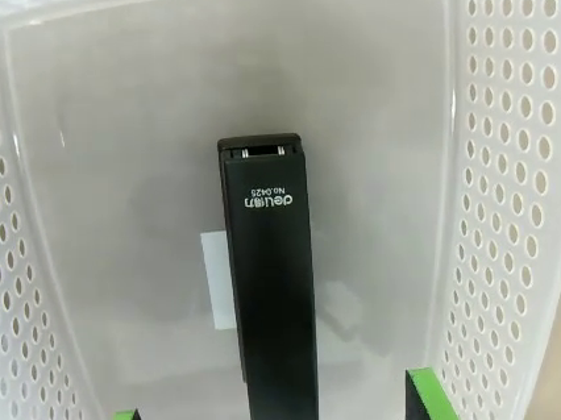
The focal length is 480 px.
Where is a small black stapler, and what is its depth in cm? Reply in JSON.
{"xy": [266, 288], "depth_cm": 17.7}
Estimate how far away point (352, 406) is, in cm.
26.1
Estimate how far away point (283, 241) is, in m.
0.171
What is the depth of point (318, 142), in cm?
19.8
